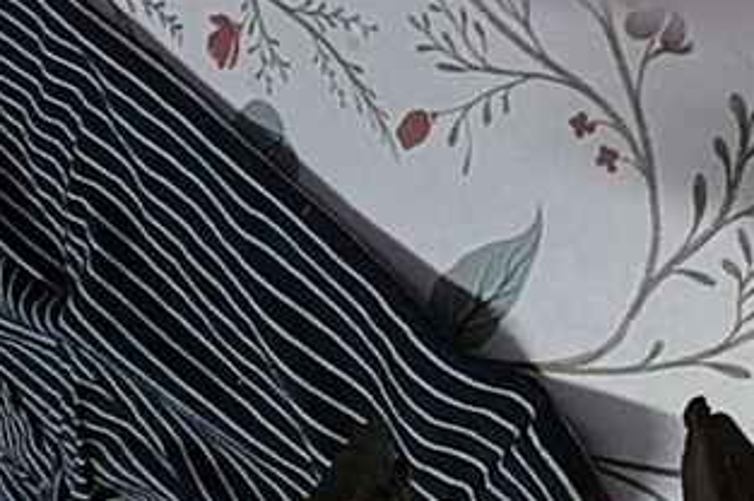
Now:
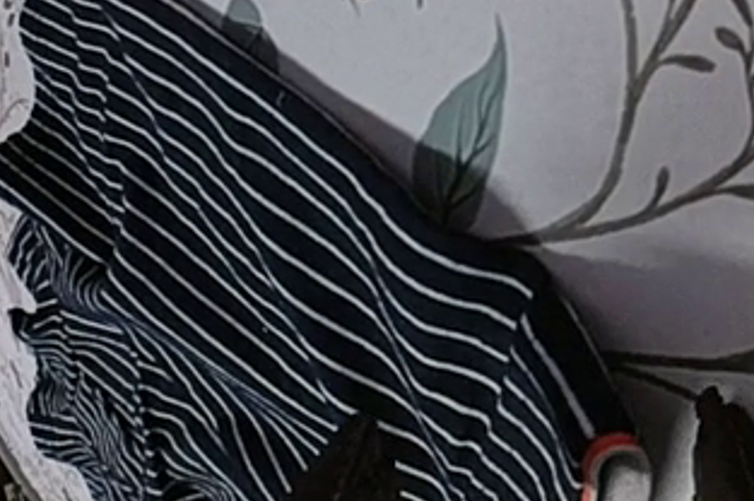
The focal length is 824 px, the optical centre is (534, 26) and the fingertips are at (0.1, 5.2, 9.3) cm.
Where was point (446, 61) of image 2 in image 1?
[483, 223]
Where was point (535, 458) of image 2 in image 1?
out of view
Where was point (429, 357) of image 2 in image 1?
[427, 439]
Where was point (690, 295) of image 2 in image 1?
[662, 425]
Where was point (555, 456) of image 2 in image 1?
out of view
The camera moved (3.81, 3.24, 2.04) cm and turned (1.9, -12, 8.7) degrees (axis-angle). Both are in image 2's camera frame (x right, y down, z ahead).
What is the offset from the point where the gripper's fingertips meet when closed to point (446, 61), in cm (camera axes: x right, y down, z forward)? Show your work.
Same point in image 1: (483, 223)
Lens distortion: small
Without the rotation = (483, 223) rotated by (-1.9, 12, -8.7) degrees = (690, 247)
Disparity in x = 690 − 446 = 244 px
Pixels from centre = 690 − 534 = 156 px
Depth = (focal length × move right − pixels from centre × move ahead) ÷ disparity = (824 × 3.81 − 156 × 2.04) ÷ 244 = (3139.44 − 318.24) ÷ 244 = 2821.2 ÷ 244 = 11.6 cm
Right of the camera = (x − centre x) × depth ÷ focal length = (446 − 534) × 11.6 ÷ 824 = -1.2 cm
Down from the camera = (y − centre y) × depth ÷ focal length = (61 − 26) × 11.6 ÷ 824 = 0.5 cm
Offset = (right, down, depth) − fingertips = (-1.2, 0.5, 11.6) − (0.1, 5.2, 9.3) = (-1.3, -4.7, 2.3) cm
Would the fingertips close on that exact spot? no
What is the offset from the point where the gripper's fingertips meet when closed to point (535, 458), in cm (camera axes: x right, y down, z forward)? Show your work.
Same point in image 1: out of view, so can't triangulate
Depth by eye ≈ 10.5 cm
Right of the camera ≈ 0.0 cm
Down from the camera ≈ 6.1 cm
Offset = (right, down, depth) − fingertips = (0.0, 6.1, 10.5) − (0.1, 5.2, 9.3) = (-0.1, 0.9, 1.2) cm
Would the fingertips close on that exact spot? maybe
